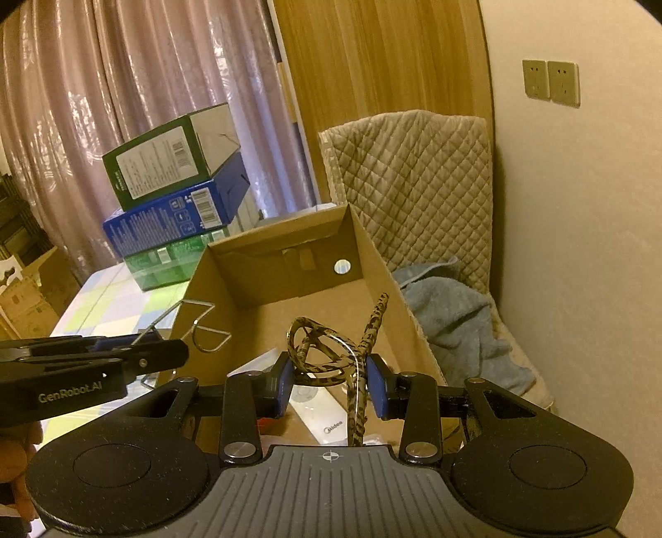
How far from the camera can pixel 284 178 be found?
1561 millimetres

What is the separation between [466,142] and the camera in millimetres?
629

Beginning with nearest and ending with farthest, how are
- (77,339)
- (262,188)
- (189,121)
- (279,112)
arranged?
(77,339) → (189,121) → (279,112) → (262,188)

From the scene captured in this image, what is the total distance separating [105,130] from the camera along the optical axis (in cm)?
116.7

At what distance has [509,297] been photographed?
861mm

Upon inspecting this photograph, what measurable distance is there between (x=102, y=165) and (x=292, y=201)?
1.129m

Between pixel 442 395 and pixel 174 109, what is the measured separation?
1.664m

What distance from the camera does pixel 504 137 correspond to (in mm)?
648

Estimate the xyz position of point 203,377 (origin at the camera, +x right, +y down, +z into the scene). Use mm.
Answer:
(-135, 97, 302)

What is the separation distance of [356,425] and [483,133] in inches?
29.56

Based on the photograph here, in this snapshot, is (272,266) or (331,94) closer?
(272,266)

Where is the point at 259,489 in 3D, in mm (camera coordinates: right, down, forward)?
(-13, 36, 46)

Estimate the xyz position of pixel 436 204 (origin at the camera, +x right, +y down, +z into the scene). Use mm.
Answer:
(260, -199, 708)

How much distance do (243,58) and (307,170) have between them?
668mm

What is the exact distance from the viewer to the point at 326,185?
0.728 m

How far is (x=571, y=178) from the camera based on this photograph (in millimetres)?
465

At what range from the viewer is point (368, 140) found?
630 millimetres

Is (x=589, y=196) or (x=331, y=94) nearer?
(x=589, y=196)

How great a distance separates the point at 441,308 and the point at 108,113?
1.744 metres

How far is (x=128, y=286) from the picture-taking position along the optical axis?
656mm

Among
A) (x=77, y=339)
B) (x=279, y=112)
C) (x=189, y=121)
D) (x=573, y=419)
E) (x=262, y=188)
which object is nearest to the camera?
(x=77, y=339)

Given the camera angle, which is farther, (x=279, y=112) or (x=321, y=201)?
(x=279, y=112)

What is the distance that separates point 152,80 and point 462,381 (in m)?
1.751
